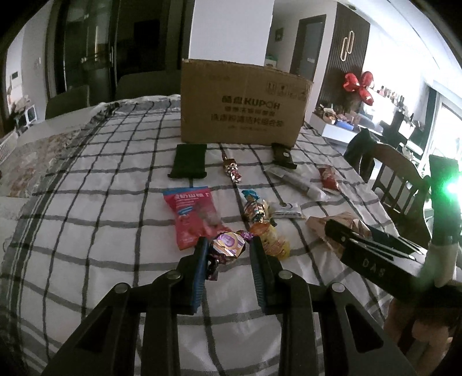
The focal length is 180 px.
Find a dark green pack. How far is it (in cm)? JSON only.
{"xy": [189, 162], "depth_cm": 25.6}
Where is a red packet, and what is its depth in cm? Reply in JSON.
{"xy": [193, 214], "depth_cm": 17.3}
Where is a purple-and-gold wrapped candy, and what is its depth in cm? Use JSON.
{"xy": [227, 249], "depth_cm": 10.7}
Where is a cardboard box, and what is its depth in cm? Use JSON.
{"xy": [242, 104], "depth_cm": 26.9}
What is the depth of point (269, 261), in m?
0.083
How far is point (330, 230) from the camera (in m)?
0.159
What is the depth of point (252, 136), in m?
0.319
